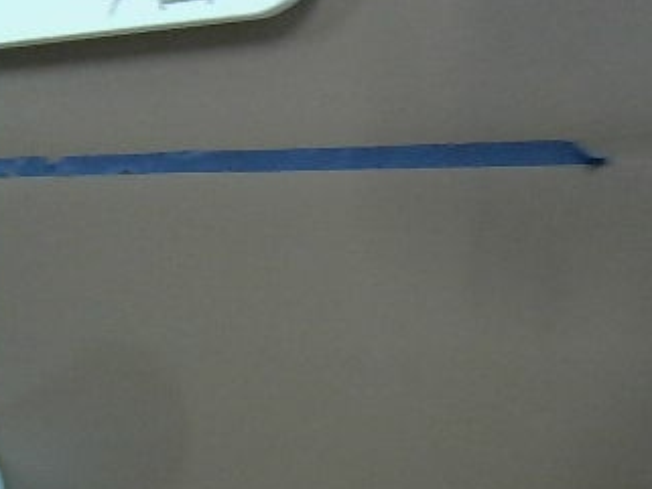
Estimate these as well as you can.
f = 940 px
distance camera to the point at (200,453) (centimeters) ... 42.3
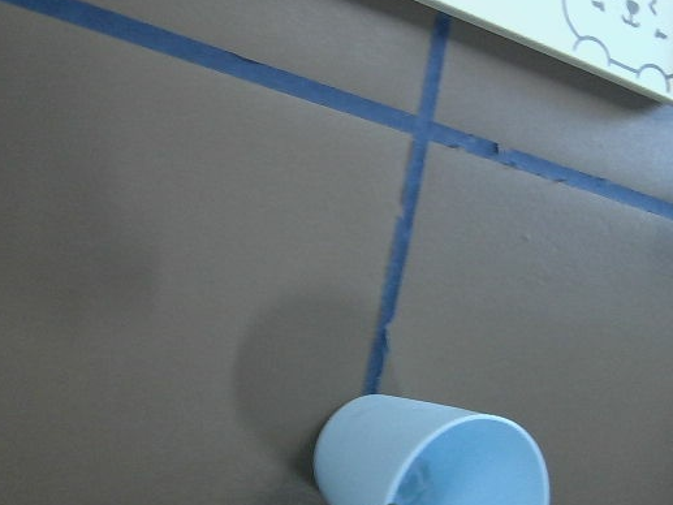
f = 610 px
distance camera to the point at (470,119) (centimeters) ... 32.0
